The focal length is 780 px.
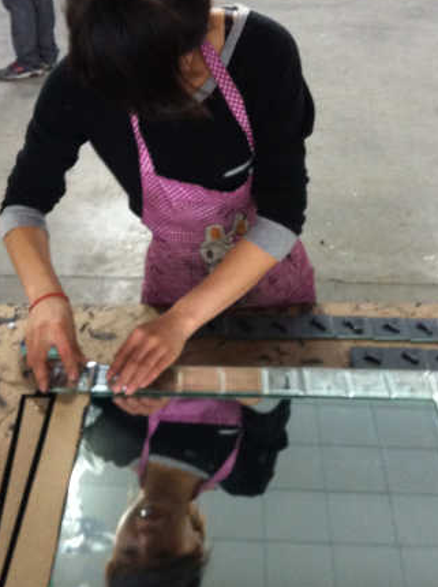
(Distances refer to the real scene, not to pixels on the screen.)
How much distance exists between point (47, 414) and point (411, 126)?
2862mm

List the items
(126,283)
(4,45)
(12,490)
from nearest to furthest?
(12,490), (126,283), (4,45)

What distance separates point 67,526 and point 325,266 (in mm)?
1826

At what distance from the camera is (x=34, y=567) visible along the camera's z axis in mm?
877

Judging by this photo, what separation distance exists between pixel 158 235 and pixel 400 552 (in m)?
0.75

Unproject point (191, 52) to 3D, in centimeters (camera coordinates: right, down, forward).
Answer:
(-3, -29, 95)

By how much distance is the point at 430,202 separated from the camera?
2.97 meters

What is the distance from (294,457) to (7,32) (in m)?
4.18

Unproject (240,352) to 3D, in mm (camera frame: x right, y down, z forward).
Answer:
(36, 96, 1263)

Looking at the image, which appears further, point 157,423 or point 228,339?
point 228,339

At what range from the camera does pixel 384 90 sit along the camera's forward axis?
3.89 meters

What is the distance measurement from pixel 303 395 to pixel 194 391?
154 mm

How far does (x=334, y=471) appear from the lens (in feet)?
3.36

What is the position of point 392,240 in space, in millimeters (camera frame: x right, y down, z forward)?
(619, -188, 2758)

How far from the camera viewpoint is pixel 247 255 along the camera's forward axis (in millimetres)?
1210

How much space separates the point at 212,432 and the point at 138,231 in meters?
1.85

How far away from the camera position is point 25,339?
125 cm

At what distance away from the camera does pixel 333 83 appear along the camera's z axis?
13.0 feet

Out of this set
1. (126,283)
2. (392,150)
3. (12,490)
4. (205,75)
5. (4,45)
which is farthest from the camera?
(4,45)

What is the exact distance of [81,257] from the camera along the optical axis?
8.82 feet

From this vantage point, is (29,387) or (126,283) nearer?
(29,387)

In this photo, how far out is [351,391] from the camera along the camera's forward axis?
110 cm

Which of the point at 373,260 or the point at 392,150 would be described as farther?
the point at 392,150
